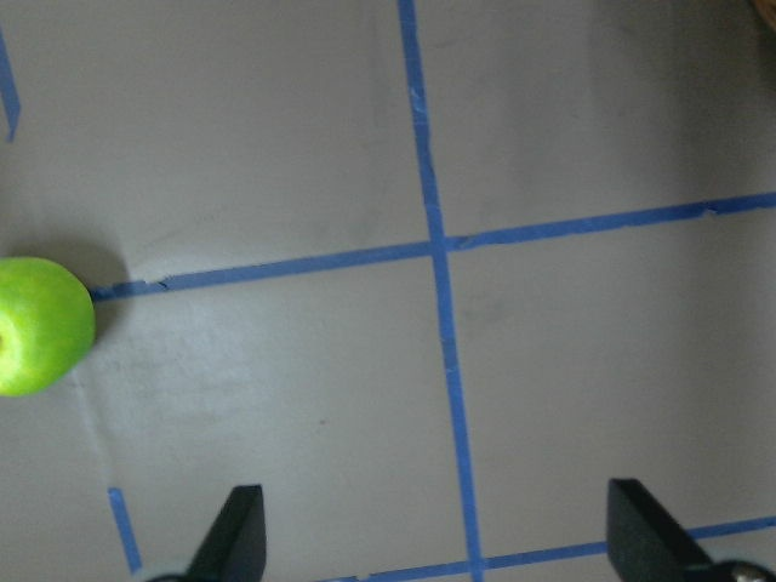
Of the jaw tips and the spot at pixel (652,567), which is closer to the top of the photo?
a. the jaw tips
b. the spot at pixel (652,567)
a
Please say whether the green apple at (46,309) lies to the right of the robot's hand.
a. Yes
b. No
b
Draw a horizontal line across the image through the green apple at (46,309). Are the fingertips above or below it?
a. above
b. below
b
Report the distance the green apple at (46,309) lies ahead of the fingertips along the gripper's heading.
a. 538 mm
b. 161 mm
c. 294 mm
b
